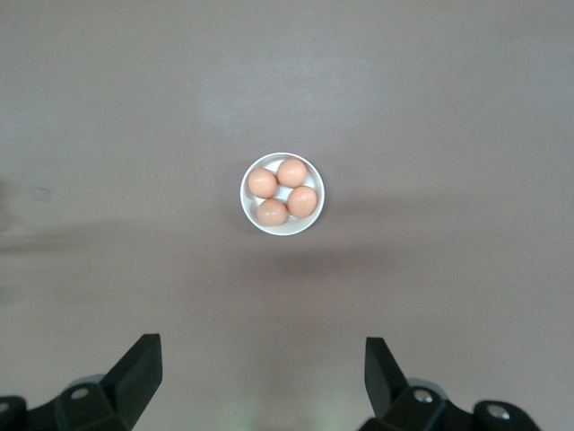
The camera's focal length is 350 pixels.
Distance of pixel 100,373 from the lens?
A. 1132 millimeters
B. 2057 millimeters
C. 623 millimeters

C. 623 millimeters

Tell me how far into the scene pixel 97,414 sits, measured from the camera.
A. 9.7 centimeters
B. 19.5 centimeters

A. 9.7 centimeters

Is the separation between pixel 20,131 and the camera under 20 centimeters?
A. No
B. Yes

A. No

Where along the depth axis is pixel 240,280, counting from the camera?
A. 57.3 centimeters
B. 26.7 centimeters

A. 57.3 centimeters

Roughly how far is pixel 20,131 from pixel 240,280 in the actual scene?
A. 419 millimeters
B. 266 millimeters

A. 419 millimeters

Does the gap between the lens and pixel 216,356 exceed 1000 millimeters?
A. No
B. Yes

A. No

